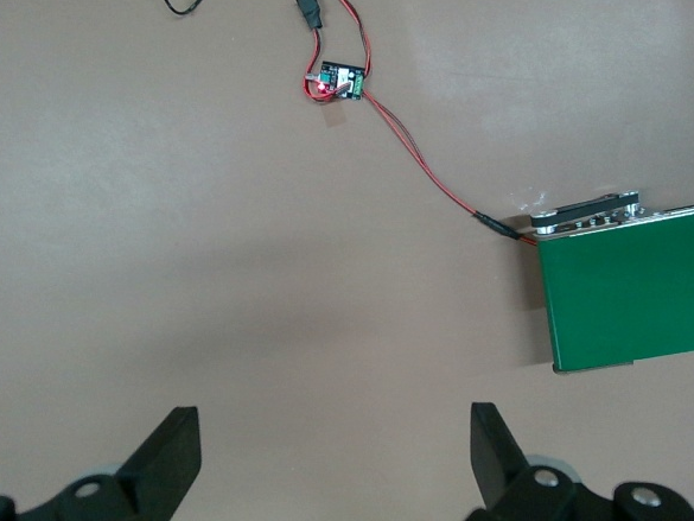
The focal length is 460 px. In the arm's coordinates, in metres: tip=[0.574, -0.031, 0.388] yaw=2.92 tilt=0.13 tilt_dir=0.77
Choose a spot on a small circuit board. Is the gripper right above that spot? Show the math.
Small circuit board: at (335, 75)
Where the gripper would land: (382, 227)
Offset right in the image ~ -0.050 m
Offset up in the image ~ 0.174 m
Image right, in the arm's axes = (cos(yaw), sin(yaw)) = (cos(2.92), sin(2.92)) = (-0.976, 0.220)
Image up, in the arm's axes = (-sin(yaw), cos(yaw)) = (-0.220, -0.976)
Move = offset right * image right + offset up * image up = -0.050 * (-0.976, 0.220) + 0.174 * (-0.220, -0.976) = (0.011, -0.181) m
Target = tip + move = (0.574, -0.031) + (0.011, -0.181) = (0.585, -0.212) m
Distance to move = sqrt(0.011**2 + (-0.181)**2) = 0.181 m
Lined up (within 0.02 m)? 0.181 >= 0.02, so no
